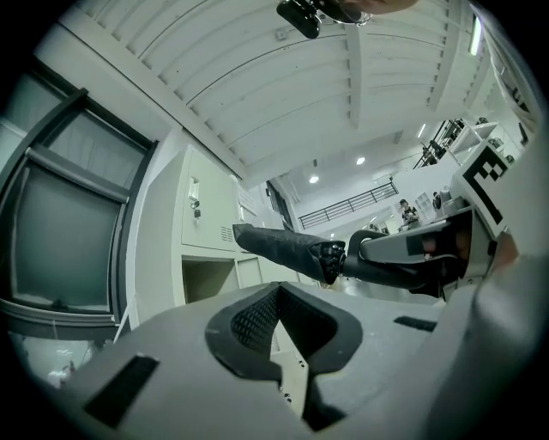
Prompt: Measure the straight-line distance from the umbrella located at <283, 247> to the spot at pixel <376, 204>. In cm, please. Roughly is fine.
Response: It's about 737 cm.

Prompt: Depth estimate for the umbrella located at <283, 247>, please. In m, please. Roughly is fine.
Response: 0.22 m, roughly.

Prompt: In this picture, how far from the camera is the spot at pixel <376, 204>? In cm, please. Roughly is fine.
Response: It's 551 cm away.

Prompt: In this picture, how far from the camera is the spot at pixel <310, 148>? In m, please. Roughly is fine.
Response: Estimated at 1.76 m.

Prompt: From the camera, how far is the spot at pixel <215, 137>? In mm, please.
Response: Its depth is about 1383 mm.

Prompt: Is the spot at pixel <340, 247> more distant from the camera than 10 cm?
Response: Yes

